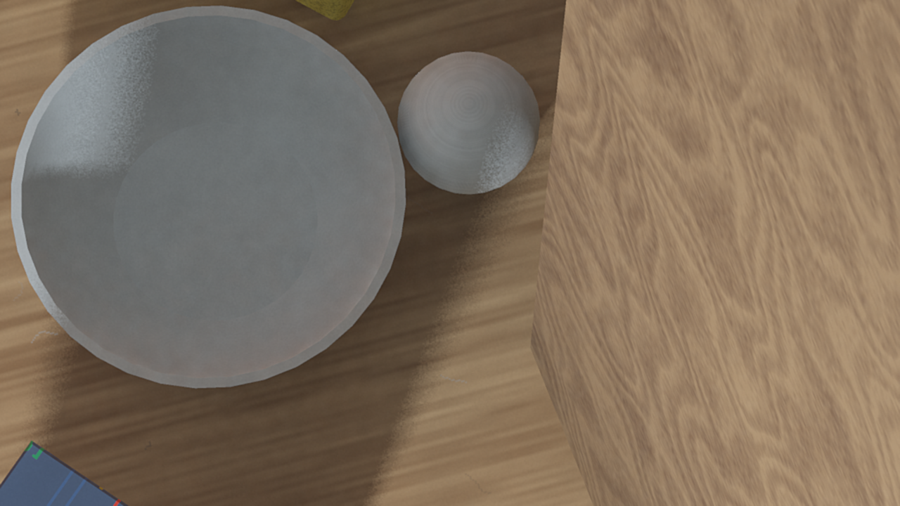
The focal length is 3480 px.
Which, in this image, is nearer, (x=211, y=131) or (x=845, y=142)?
(x=845, y=142)

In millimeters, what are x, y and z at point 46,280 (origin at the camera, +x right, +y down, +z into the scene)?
(-119, 8, 1026)

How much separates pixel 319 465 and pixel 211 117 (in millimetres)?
112

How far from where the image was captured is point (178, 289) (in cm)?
105.1

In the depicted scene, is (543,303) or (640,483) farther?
(543,303)

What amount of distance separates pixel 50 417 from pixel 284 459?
71 mm

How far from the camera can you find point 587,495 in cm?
104.0

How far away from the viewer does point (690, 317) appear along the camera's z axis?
708mm

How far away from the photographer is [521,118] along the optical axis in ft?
3.38

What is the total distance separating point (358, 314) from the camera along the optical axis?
101.6cm

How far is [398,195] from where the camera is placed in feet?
3.36

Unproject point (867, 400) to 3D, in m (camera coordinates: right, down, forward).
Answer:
(0.066, 0.023, 0.555)

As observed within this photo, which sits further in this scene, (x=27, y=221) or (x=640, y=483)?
(x=27, y=221)

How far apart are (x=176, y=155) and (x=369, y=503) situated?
0.400ft

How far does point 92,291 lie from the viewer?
1041mm

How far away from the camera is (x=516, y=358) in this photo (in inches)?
41.33
